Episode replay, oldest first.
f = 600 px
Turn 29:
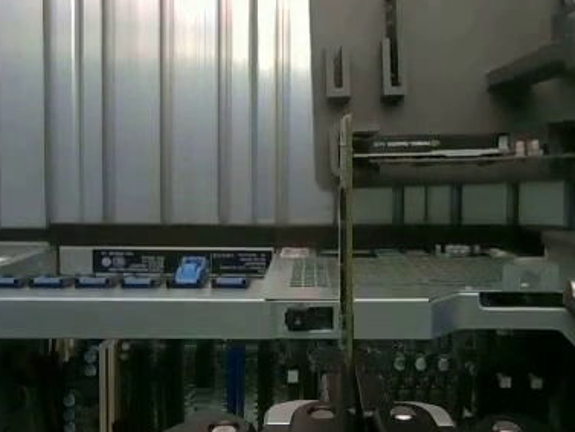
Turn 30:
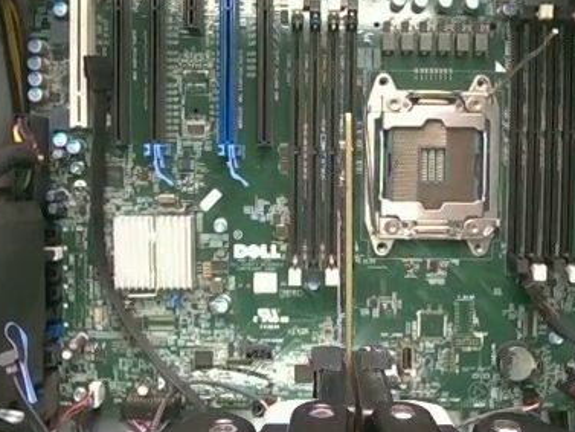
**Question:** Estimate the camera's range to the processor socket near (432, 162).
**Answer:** 33.9 cm

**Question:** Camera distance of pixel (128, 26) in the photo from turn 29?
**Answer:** 40.7 cm

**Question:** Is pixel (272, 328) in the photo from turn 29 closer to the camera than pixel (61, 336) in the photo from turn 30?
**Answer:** yes

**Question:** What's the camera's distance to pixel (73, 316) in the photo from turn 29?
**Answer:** 25.2 cm

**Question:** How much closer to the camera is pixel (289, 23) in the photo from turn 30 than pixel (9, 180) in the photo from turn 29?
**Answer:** 8.0 cm

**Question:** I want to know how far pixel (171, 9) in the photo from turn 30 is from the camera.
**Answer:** 34.1 cm

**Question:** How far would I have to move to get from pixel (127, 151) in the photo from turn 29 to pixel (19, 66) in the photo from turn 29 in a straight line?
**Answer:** 9.4 cm

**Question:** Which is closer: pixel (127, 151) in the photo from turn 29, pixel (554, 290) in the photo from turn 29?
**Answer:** pixel (554, 290) in the photo from turn 29

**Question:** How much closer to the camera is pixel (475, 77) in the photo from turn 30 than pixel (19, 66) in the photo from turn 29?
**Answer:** 7.7 cm

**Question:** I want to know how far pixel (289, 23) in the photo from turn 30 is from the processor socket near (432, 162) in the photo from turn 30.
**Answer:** 11.4 cm

